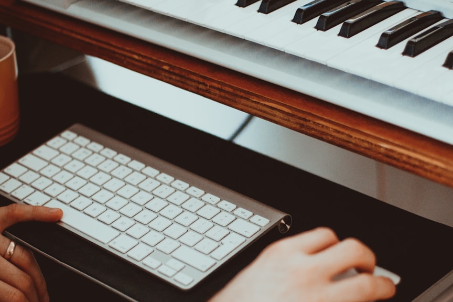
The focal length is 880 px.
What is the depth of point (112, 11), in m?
1.050
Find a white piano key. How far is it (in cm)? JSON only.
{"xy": [421, 59], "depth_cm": 86.9}
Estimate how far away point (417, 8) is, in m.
0.973
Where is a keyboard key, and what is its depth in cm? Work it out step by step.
Location: (85, 223)
Opposite edges: (46, 203), (114, 238)
Span in the image = √((114 - 46)² + (238 - 203)²) = 76 px
True span ≈ 7.9 cm
Depth = focal length × true span / span in the image = 880 × 7.9 / 76 = 91.5 cm
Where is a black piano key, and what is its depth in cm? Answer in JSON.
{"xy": [434, 36], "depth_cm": 89.4}
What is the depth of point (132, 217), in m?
0.906
